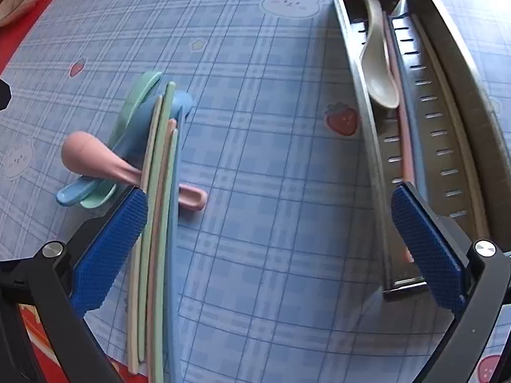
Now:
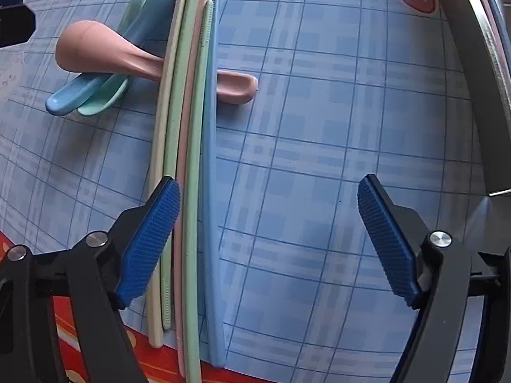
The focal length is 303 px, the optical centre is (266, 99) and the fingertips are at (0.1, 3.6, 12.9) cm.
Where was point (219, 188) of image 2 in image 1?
[178, 267]
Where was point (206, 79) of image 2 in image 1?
[170, 191]
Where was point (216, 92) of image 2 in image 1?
[177, 201]
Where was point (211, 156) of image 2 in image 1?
[173, 244]
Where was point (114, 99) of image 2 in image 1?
[106, 199]
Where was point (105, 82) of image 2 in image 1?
[100, 184]
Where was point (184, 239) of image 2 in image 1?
[153, 299]
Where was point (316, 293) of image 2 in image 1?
[245, 345]
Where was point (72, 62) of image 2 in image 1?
[75, 166]
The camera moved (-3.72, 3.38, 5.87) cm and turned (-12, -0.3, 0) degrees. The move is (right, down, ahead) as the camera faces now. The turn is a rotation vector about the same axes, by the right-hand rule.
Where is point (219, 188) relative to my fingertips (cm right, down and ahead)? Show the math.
Same point in image 1: (178, 267)
Lens distortion: too large to triangulate
Estimated depth ≈ 14.8 cm
Right of the camera ≈ -2.4 cm
Down from the camera ≈ 4.5 cm
Offset = (right, down, depth) − fingertips = (-2.4, 4.5, 14.8) − (0.1, 3.6, 12.9) = (-2.5, 0.9, 1.9) cm
Between the fingers? no
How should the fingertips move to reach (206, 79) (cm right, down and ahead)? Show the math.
Same point in image 1: (170, 191)
Lens distortion: too large to triangulate
Estimated depth ≈ 15.7 cm
Right of the camera = (x − centre x) × depth / focal length = (206 − 266) × 15.7 / 303 = -3.1 cm
Down from the camera = (y − centre y) × depth / focal length = (79 − 99) × 15.7 / 303 = -1.0 cm
Offset = (right, down, depth) − fingertips = (-3.1, -1.0, 15.7) − (0.1, 3.6, 12.9) = (-3.2, -4.6, 2.8) cm
Between the fingers? no
